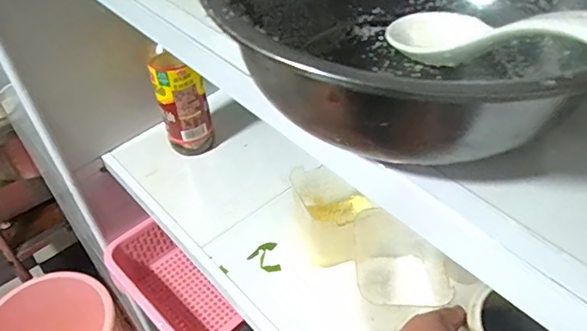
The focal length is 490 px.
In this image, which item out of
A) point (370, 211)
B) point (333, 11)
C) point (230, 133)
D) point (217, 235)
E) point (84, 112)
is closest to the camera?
point (333, 11)

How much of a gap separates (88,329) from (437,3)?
1331 millimetres

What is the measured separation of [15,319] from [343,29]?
1307 mm

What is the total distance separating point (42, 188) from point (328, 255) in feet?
3.571

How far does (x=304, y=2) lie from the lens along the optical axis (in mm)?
268

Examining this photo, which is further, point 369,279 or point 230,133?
point 230,133

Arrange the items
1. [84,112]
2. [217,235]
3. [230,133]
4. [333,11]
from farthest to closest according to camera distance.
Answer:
[84,112] → [230,133] → [217,235] → [333,11]

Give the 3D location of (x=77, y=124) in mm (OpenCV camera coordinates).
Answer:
(-364, -70, 828)

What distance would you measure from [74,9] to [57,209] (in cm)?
92.6

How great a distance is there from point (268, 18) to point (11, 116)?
43.61 inches

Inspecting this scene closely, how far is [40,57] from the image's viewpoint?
0.690 meters

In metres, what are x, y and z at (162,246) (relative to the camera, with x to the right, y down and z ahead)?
(-0.224, 0.138, 0.837)

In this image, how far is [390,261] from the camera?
1.745 feet

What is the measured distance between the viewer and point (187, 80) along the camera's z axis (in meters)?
0.597

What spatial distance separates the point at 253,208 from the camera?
2.007ft

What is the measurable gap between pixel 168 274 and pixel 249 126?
314mm

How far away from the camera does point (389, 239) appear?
0.531 meters

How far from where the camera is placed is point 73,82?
757 millimetres

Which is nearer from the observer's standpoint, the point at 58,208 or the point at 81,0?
the point at 81,0

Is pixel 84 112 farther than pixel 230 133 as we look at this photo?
Yes

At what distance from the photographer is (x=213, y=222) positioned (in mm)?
597

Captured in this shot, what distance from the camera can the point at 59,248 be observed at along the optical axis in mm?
1650

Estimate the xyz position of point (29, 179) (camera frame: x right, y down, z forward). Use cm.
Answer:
(-70.5, 3.7, 131.0)
